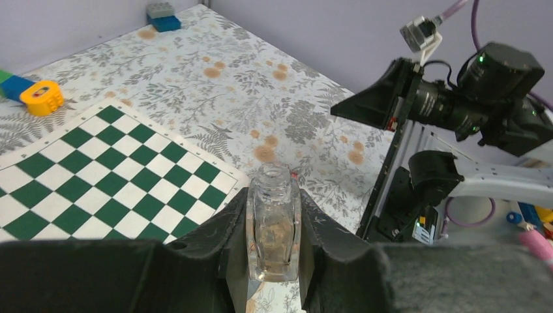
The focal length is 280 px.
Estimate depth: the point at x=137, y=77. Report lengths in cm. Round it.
About 61 cm.

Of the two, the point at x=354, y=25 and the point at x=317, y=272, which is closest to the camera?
The point at x=317, y=272.

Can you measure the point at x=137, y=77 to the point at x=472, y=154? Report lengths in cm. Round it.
About 89 cm.

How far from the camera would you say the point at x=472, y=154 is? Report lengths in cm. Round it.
About 78 cm.

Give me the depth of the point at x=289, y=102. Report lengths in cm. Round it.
About 71 cm.

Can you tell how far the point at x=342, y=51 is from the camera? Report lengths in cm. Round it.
About 79 cm.

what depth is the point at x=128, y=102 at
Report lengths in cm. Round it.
About 57 cm.

